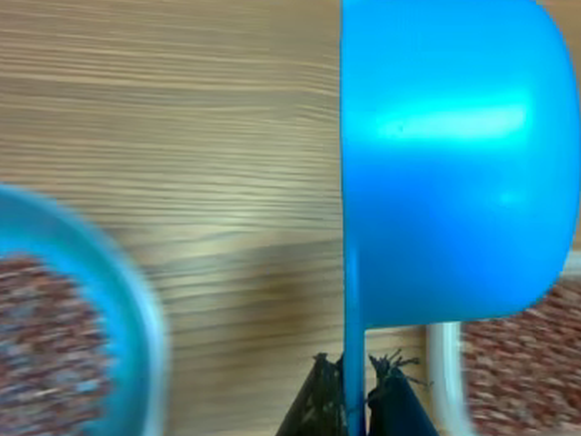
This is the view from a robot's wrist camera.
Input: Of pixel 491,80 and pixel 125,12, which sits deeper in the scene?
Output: Probably pixel 125,12.
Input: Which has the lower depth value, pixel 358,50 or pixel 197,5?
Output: Pixel 358,50 is the nearer one.
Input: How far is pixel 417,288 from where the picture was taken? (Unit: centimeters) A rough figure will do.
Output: 9 cm.
